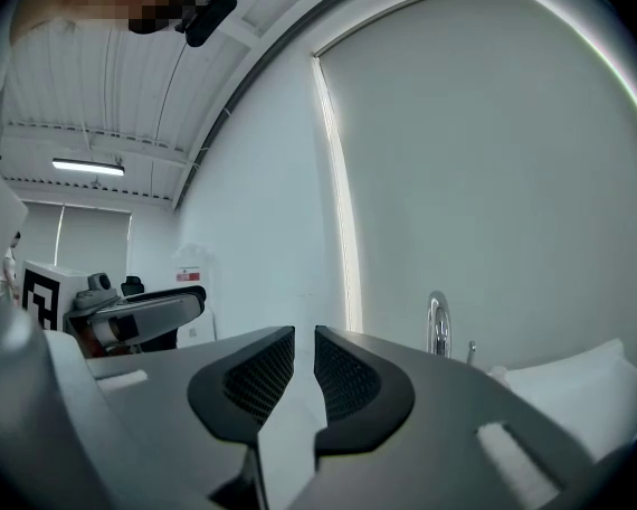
point [159, 241]–point [208, 169] distance (m) = 2.38
point [208, 169] distance to camera (m) = 1.46
d(point [211, 257], point [222, 322]) (m) = 0.47
depth of point [188, 137] (m) = 1.47
depth at point [387, 291] (m) = 0.50
point [222, 322] or point [169, 181] farther away = point [169, 181]
depth to point [211, 257] (m) = 1.11
measured distance point [387, 291] to point [188, 137] (m) = 2.58
